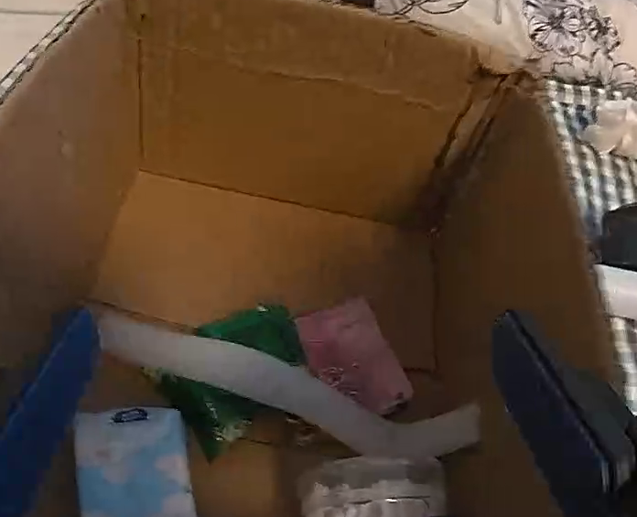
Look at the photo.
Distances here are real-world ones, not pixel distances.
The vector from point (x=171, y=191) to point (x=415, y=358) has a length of 183mm.
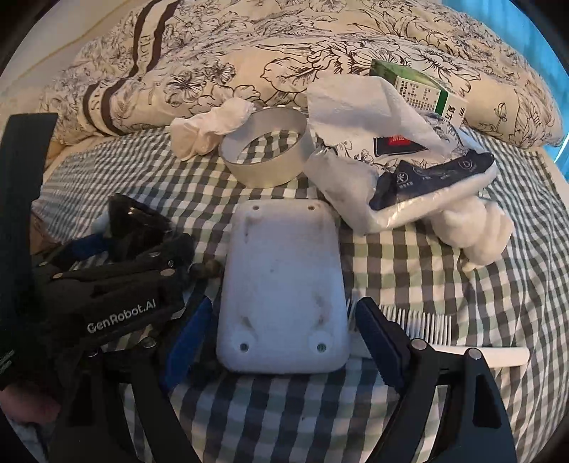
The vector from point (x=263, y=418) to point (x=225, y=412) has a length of 21mm.
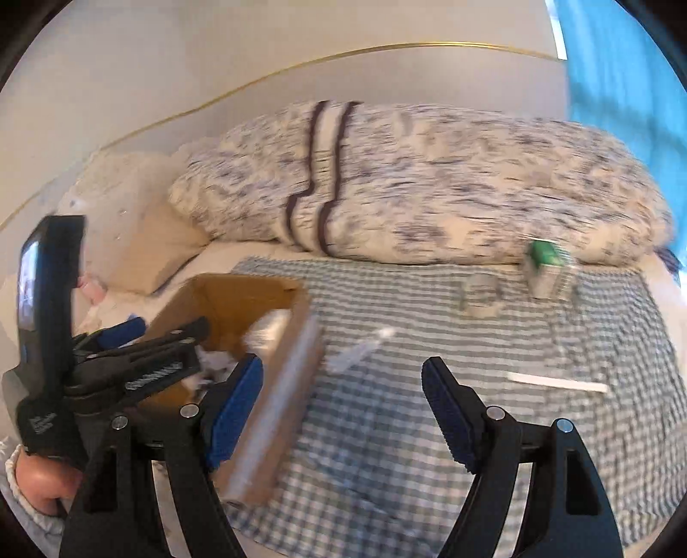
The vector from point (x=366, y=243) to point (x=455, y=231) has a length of 187mm.
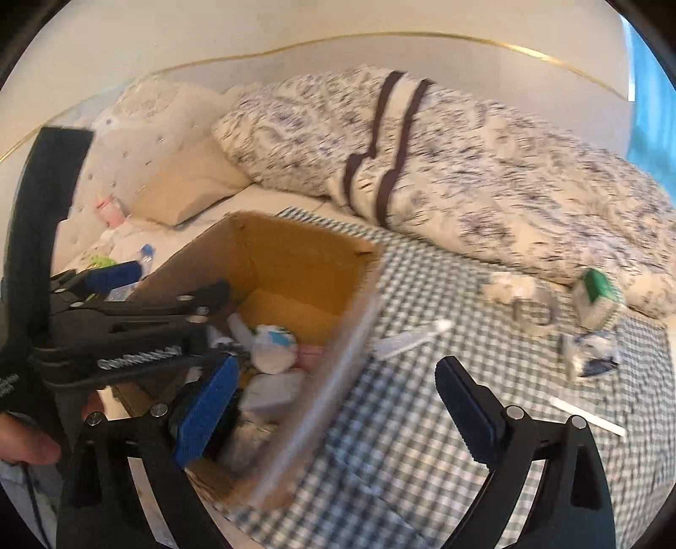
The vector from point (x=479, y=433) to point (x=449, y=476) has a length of 223mm.
